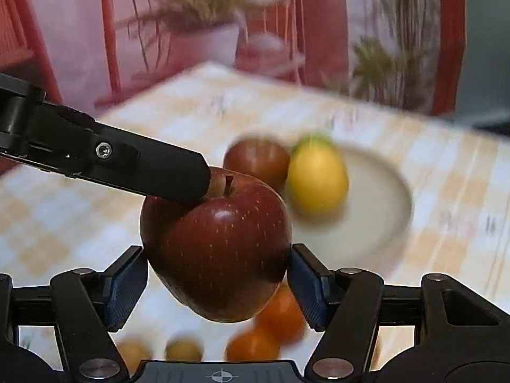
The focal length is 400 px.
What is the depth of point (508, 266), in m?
0.266
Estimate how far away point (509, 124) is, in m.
1.184
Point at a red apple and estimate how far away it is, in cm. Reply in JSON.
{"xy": [219, 254], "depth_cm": 12.1}
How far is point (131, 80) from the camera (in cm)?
79.7
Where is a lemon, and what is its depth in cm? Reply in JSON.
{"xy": [319, 182], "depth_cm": 33.9}
